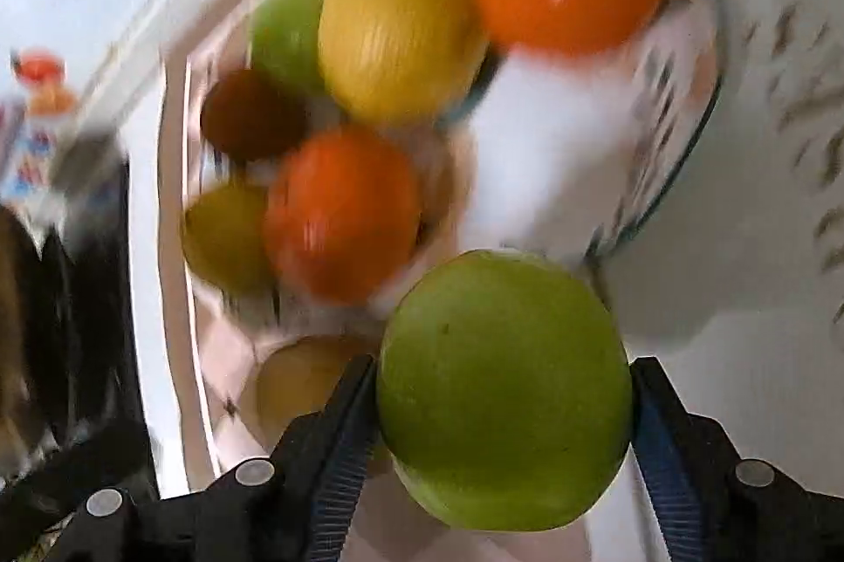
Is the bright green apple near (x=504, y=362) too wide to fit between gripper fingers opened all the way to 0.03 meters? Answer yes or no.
Yes.
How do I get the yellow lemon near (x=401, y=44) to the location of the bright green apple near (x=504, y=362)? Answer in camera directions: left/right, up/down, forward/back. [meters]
Right by 0.032 meters; down by 0.082 meters; back by 0.071 meters.
